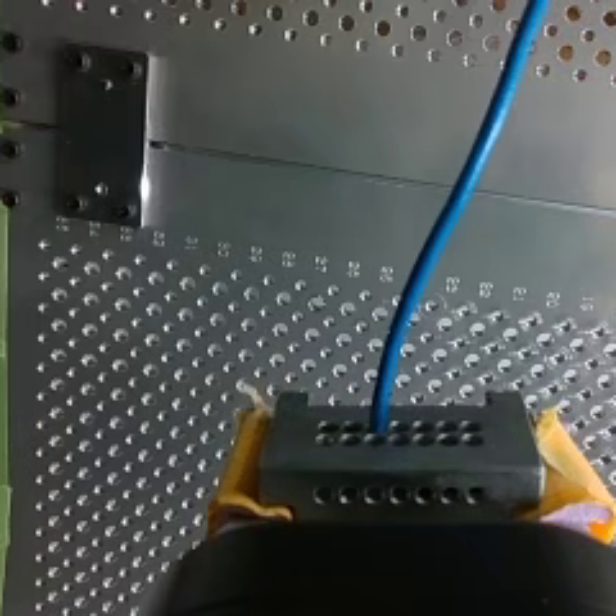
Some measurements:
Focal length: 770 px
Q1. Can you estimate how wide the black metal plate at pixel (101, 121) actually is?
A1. I'd estimate 51 mm.

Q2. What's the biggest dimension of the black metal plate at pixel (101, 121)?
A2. I make the black metal plate at pixel (101, 121) about 96 mm.

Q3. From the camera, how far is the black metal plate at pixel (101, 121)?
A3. Looks like 449 mm.

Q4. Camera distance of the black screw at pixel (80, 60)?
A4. 440 mm from the camera.

